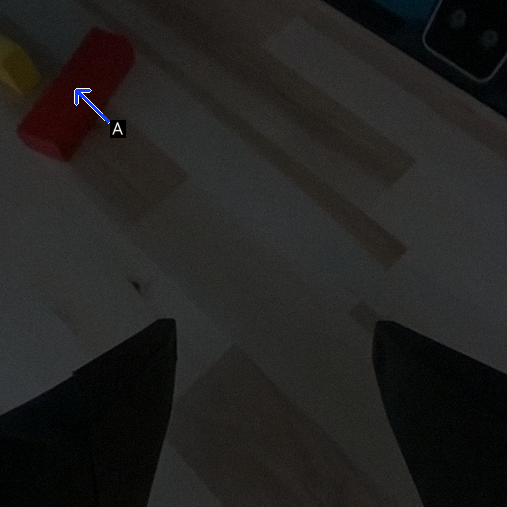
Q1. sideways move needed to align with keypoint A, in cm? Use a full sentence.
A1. Seen from the wrist camera, keypoint A is offset from the fingertips by 9.0 centimeters left.

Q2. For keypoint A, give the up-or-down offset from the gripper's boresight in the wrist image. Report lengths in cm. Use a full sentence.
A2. In the wrist view, the vertical jog that puts the tool tip in line with keypoint A is 5.7 centimeters up.

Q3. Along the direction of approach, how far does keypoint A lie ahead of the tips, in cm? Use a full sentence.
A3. Depth-wise, along the approach, keypoint A lies in front of the fingers by 14.9 centimeters.

